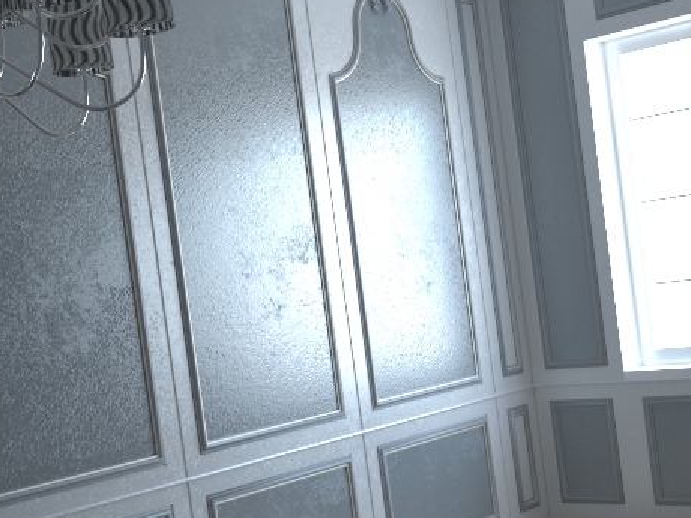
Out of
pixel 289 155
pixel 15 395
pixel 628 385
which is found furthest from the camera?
pixel 628 385

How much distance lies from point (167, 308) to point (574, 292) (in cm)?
237

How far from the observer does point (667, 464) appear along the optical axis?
6235 mm

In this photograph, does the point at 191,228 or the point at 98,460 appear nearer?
the point at 98,460

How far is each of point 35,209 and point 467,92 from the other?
267 cm

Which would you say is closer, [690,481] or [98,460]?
[98,460]

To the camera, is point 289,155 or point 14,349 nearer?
point 14,349

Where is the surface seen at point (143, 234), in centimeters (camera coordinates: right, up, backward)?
(-73, 9, -481)

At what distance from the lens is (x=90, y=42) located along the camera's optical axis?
2.45 metres

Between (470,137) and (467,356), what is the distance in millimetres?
1051

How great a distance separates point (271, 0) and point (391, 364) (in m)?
1.62

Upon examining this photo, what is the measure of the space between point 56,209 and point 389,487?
2.05 m

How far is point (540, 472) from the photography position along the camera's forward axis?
6.63 m

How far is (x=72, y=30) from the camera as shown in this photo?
2447 millimetres

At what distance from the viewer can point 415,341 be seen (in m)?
5.97

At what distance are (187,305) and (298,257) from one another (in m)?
0.68

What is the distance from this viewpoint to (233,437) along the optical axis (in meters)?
5.04

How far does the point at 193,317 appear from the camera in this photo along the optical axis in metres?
4.95

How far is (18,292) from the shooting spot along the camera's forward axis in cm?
436

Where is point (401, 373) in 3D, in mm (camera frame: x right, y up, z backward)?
(245, -503, -5875)

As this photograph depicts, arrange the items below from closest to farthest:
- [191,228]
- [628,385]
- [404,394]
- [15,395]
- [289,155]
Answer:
[15,395], [191,228], [289,155], [404,394], [628,385]

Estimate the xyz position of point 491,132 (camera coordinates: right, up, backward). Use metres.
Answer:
(0.70, 0.60, -6.58)

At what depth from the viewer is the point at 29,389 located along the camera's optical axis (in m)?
4.35
